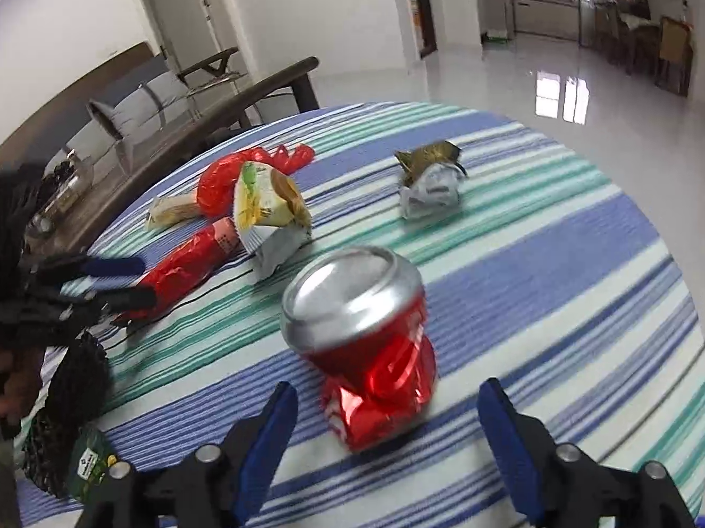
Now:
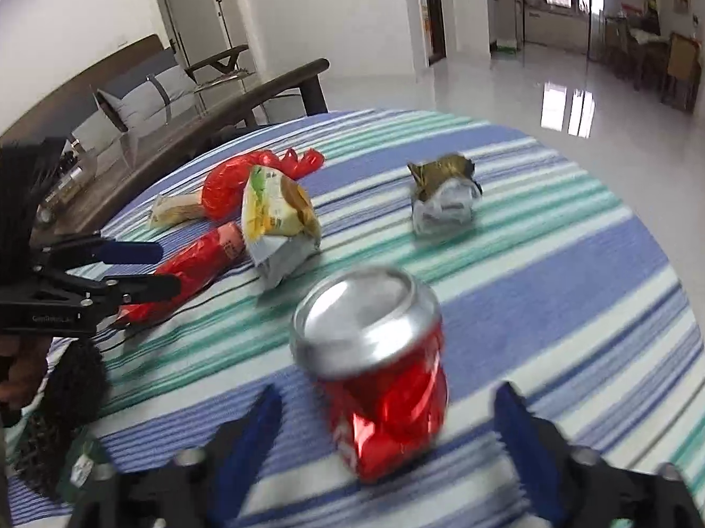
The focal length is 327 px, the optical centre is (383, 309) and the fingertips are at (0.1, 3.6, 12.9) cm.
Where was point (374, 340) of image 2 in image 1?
[357, 312]
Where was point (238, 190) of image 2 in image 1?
[231, 187]
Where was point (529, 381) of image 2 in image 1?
[520, 352]
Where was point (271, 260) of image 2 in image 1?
[263, 248]
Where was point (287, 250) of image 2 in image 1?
[280, 240]
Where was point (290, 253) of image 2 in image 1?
[282, 243]
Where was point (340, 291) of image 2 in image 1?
[327, 271]
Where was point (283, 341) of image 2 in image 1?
[278, 326]
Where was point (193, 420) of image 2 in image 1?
[193, 407]
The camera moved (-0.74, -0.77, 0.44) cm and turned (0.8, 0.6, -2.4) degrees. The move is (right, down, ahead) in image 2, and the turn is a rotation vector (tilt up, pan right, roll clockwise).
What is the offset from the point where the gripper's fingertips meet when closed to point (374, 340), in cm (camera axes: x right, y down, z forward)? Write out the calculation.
Same point in image 1: (357, 312)
Lens distortion: small
With the camera's turn undone = (357, 312) rotated by (-0.8, -0.6, 2.4) degrees = (353, 315)
Shift in y = 315 − 340 = -25 px
Pixels from centre = 315 − 309 = 6 px
Depth = (focal length × move down − pixels from centre × move ahead) / shift = (327 × (-0.77) − 6 × 0.44) / (-25) = (-251.79 − 2.64) / (-25) = -254.43 / (-25) = 10.2 cm
Right of the camera = (x − centre x) × depth / focal length = (374 − 383) × 10.2 / 327 = -0.3 cm
Down from the camera = (y − centre y) × depth / focal length = (340 − 309) × 10.2 / 327 = 1.0 cm
From the fingertips = (right, down, depth) − fingertips = (-0.3, 1.0, 10.2) − (0.1, 3.6, 12.9) = (-0.4, -2.6, -2.7) cm
Between the fingers? no
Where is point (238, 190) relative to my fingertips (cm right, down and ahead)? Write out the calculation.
Same point in image 1: (231, 187)
Lens distortion: too large to triangulate
Depth by eye ≈ 24.3 cm
Right of the camera ≈ -12.2 cm
Down from the camera ≈ -10.0 cm
From the fingertips = (right, down, depth) − fingertips = (-12.2, -10.0, 24.3) − (0.1, 3.6, 12.9) = (-12.3, -13.6, 11.4) cm
Between the fingers? no
